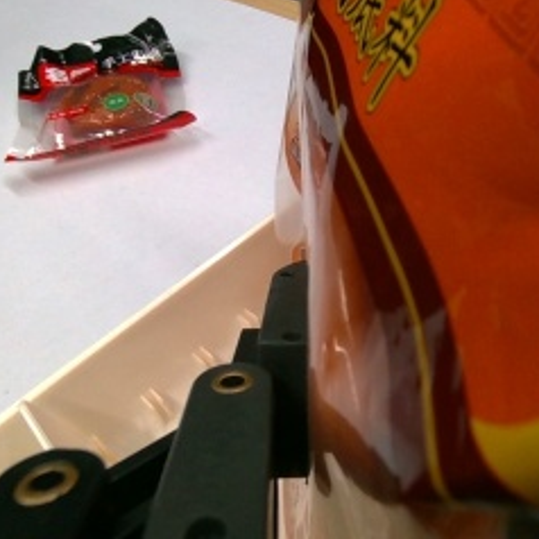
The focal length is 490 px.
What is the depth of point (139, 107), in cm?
32.5
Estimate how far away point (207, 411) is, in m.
0.073
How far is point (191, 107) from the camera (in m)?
0.358
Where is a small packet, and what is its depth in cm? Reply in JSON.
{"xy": [100, 91], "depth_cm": 33.6}
